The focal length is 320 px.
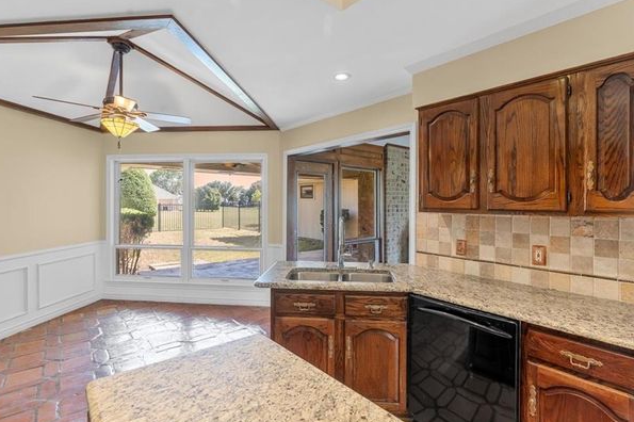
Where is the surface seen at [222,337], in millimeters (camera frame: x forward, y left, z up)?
(3478, 1011, -1343)

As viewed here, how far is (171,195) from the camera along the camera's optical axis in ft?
15.6

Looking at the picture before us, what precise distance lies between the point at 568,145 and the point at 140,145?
16.2 ft

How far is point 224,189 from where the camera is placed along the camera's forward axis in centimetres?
472

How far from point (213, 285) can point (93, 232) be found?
6.26ft

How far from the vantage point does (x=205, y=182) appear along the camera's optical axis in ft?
15.5

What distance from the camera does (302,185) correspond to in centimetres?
471

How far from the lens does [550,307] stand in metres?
1.70

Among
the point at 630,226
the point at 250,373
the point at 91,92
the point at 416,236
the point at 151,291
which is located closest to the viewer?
the point at 250,373

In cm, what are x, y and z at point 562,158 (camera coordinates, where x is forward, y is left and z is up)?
(178, -134, 29)

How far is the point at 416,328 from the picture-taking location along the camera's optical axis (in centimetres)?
207

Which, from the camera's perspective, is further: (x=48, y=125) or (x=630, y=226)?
(x=48, y=125)

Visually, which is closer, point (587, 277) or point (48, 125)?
point (587, 277)

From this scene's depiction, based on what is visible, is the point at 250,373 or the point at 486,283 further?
the point at 486,283

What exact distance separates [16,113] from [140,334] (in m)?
2.84

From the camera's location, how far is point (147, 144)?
468 cm

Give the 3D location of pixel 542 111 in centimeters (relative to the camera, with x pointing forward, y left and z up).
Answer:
(185, -129, 57)

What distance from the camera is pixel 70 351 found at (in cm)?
319

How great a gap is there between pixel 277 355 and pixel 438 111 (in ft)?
6.59

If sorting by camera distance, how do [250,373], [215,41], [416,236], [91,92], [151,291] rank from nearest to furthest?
[250,373], [215,41], [416,236], [91,92], [151,291]

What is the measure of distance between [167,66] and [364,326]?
296 centimetres

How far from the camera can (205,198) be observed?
186 inches

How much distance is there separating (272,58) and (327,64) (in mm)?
427
